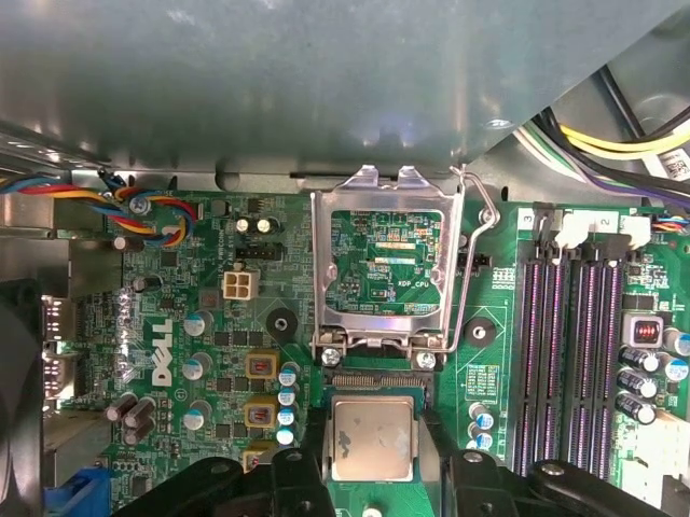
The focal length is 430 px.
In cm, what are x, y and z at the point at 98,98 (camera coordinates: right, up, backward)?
(-4.9, 3.3, -8.4)

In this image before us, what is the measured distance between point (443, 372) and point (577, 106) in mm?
116

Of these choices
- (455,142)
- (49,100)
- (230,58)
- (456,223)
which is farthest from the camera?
(456,223)

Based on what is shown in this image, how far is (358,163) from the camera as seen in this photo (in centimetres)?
13.9

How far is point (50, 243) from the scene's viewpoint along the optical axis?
0.435ft

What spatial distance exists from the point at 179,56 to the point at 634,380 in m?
0.172

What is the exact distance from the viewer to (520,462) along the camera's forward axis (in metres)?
0.158

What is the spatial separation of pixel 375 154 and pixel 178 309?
96mm

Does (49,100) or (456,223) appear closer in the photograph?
(49,100)

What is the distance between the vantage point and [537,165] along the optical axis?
0.165 m

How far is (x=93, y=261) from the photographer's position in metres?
0.147

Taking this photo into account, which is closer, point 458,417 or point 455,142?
point 455,142

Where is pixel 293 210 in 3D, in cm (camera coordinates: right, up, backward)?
(-1.9, 2.0, -16.0)

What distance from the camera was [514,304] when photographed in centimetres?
15.9

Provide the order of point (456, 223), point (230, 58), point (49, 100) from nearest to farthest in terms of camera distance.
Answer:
1. point (230, 58)
2. point (49, 100)
3. point (456, 223)

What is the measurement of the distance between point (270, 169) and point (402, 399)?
0.098m

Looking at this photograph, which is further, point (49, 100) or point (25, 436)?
point (25, 436)

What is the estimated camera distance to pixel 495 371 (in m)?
0.161

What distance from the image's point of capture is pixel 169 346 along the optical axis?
16.4 centimetres

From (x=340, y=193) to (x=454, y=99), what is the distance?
0.199 feet

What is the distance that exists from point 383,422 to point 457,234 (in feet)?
0.244

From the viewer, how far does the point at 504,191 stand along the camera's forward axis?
0.167 m

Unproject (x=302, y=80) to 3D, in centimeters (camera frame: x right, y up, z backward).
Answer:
(-0.7, 3.0, -7.0)
